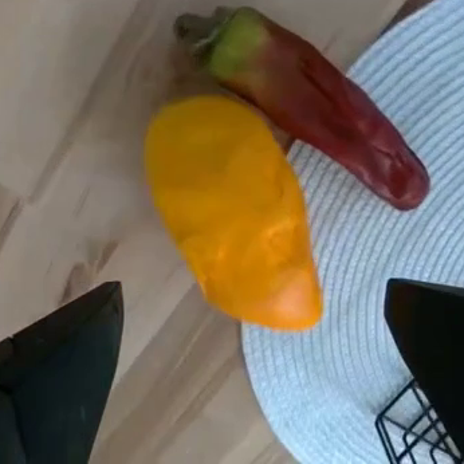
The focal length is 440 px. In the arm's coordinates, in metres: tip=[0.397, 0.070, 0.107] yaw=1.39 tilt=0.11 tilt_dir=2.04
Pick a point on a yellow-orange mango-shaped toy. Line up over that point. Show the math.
Yellow-orange mango-shaped toy: pixel (235, 209)
Going straight down, the gripper lands at: (226, 223)
Gap right in the image ≈ 0.003 m
Gap up in the image ≈ 0.006 m
Image right, in the arm's axes = (cos(yaw), sin(yaw)) = (cos(1.39), sin(1.39)) = (0.180, 0.984)
Image up, in the arm's axes = (-sin(yaw), cos(yaw)) = (-0.984, 0.180)
Move = gap right · image right + gap up · image up = 0.003 · (0.180, 0.984) + 0.006 · (-0.984, 0.180) = (-0.005, 0.004) m
Goal = tip + move = (0.397, 0.070) + (-0.005, 0.004) = (0.392, 0.074) m
Distance to move = √((-0.005)² + 0.004²) = 0.006 m
Already lined up (within 0.02 m)? 0.006 < 0.02, so yes
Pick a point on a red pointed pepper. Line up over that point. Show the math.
Red pointed pepper: pixel (322, 102)
Going straight down, the gripper lands at: (226, 223)
Gap right in the image ≈ 0.044 m
Gap up in the image ≈ 0.046 m
Image right, in the arm's axes = (cos(yaw), sin(yaw)) = (cos(1.39), sin(1.39)) = (0.180, 0.984)
Image up, in the arm's axes = (-sin(yaw), cos(yaw)) = (-0.984, 0.180)
Move = gap right · image right + gap up · image up = 0.044 · (0.180, 0.984) + 0.046 · (-0.984, 0.180) = (-0.037, 0.052) m
Goal = tip + move = (0.397, 0.070) + (-0.037, 0.052) = (0.360, 0.122) m
Distance to move = √((-0.037)² + 0.052²) = 0.064 m
Already lined up (within 0.02 m)? 0.064 ≥ 0.02, so no
